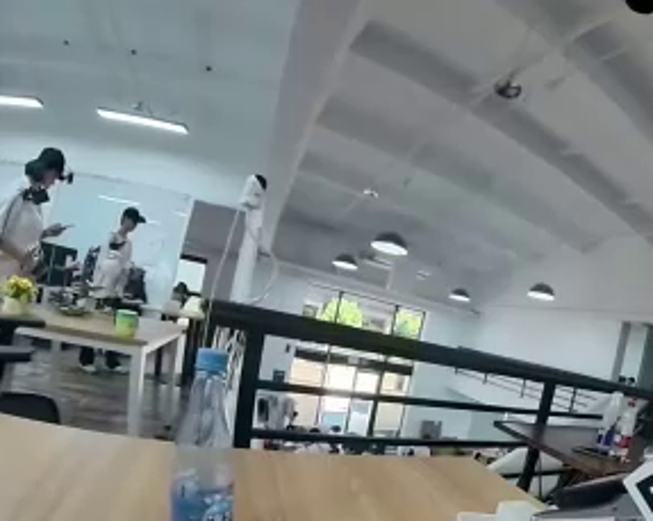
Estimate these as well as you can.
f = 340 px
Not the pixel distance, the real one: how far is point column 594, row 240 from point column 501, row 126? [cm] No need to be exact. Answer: 299 centimetres.
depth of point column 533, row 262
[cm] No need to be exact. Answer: 567 centimetres.
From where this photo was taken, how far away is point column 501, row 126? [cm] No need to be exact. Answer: 353 centimetres.
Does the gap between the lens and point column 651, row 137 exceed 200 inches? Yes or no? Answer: No.
